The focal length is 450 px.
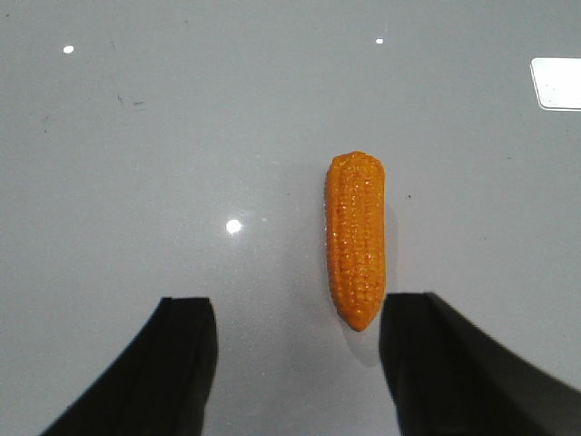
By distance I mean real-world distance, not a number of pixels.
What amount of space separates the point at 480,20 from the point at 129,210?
16.01 inches

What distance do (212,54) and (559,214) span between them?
360mm

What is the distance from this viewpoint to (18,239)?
1.200 ft

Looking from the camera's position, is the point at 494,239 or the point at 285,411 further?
the point at 494,239

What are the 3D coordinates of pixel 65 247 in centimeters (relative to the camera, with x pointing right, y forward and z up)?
(-17.6, 35.8, -3.2)

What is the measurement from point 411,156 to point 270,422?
238 mm

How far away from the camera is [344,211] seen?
0.31 meters

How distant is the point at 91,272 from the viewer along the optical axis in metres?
0.34

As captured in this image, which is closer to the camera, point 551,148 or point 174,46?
point 551,148

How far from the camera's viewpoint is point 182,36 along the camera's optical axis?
0.50 m

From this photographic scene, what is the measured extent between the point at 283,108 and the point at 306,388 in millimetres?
254

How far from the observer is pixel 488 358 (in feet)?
0.27

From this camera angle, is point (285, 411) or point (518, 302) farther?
point (518, 302)

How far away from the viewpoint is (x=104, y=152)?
1.356ft

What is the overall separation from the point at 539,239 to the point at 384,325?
0.28 m

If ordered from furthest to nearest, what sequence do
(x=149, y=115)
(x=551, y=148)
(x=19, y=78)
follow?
(x=19, y=78) → (x=149, y=115) → (x=551, y=148)

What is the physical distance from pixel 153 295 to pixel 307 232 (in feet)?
0.41

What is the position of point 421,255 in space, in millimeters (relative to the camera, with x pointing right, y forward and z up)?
(100, 334, -36)

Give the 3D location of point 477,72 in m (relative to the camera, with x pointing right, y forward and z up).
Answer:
(0.185, 0.437, 0.131)

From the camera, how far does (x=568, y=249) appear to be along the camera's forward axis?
330 millimetres

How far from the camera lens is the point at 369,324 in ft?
0.95

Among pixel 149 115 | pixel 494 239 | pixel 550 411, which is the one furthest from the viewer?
pixel 149 115

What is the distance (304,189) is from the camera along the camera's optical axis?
1.231ft
